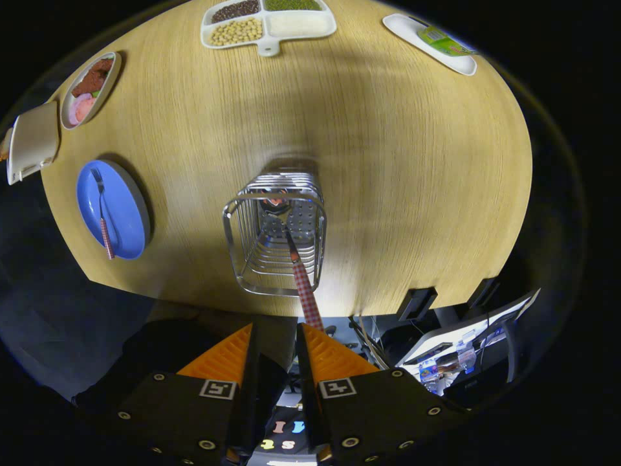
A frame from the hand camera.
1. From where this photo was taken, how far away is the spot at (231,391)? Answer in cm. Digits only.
5.6
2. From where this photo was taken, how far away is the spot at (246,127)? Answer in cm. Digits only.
19.1
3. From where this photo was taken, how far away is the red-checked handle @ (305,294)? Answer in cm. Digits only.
16.0
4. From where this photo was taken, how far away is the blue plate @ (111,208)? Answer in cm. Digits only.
24.6
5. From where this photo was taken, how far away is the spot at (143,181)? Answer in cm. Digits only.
22.7
